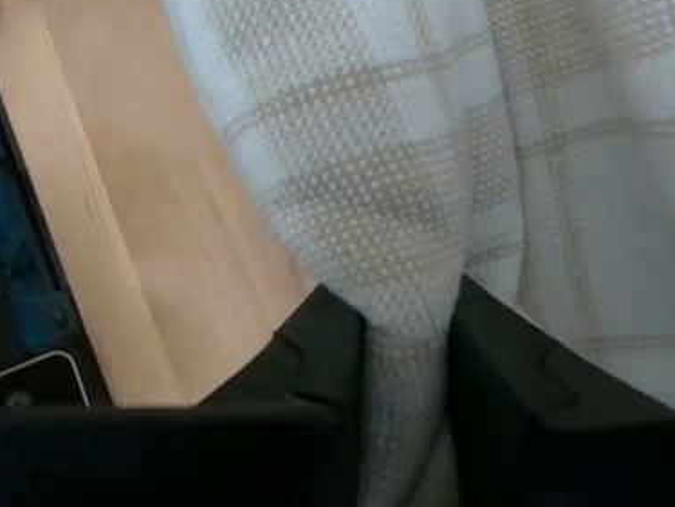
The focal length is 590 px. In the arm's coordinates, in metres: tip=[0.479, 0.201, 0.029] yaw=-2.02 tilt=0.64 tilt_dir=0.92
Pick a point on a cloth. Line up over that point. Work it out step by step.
Cloth: pixel (406, 372)
Going straight down, the gripper lands at: (459, 247)
Gap right in the picture ≈ 0.016 m, ignoring height (the point only appears left of the landing spot because of the viewpoint)
Gap up in the picture ≈ -0.001 m
Picture right, in the arm's axes = (cos(yaw), sin(yaw)) = (cos(-2.02), sin(-2.02)) = (-0.434, -0.901)
Picture up, in the arm's axes = (-sin(yaw), cos(yaw)) = (0.901, -0.434)
Move = gap right × picture right + gap up × picture up = 0.016 × (-0.434, -0.901) + (-0.001) × (0.901, -0.434) = (-0.008, -0.014) m
Target = tip + move = (0.479, 0.201) + (-0.008, -0.014) = (0.471, 0.187) m
Length of the move = √((-0.008)² + (-0.014)²) = 0.016 m
Lined up before the move (within 0.02 m)? 0.016 < 0.02, so yes
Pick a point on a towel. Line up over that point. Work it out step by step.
Towel: pixel (408, 332)
Going straight down, the gripper lands at: (459, 247)
Gap right in the picture ≈ 0.015 m, ignoring height (the point only appears left of the landing spot because of the viewpoint)
Gap up in the picture ≈ 0.004 m
Picture right, in the arm's axes = (cos(yaw), sin(yaw)) = (cos(-2.02), sin(-2.02)) = (-0.434, -0.901)
Picture up, in the arm's axes = (-sin(yaw), cos(yaw)) = (0.901, -0.434)
Move = gap right × picture right + gap up × picture up = 0.015 × (-0.434, -0.901) + 0.004 × (0.901, -0.434) = (-0.003, -0.015) m
Target = tip + move = (0.479, 0.201) + (-0.003, -0.015) = (0.476, 0.186) m
Length of the move = √((-0.003)² + (-0.015)²) = 0.015 m
Lined up before the move (within 0.02 m)? 0.015 < 0.02, so yes
